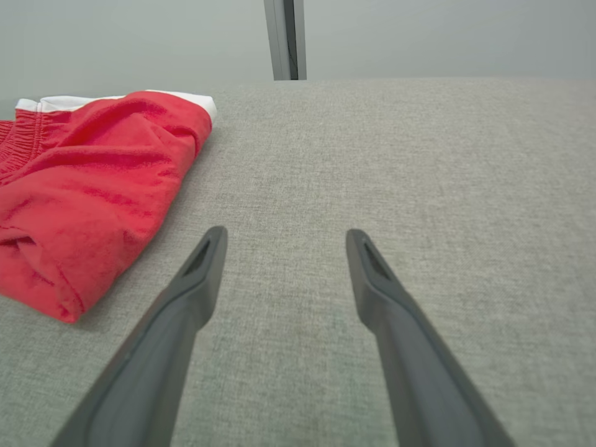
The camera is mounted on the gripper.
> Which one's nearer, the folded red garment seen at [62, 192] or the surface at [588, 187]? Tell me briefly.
The folded red garment seen at [62, 192] sits closer.
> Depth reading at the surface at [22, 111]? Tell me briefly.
About 7.9 in.
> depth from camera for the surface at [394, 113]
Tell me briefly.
It's 10.1 in away.
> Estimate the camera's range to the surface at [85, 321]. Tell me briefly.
I'd estimate 5.4 in.
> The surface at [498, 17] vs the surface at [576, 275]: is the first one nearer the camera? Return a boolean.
False
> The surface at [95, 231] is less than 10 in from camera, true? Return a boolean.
True
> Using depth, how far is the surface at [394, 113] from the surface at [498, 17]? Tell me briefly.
Straight line: 17.8 in.
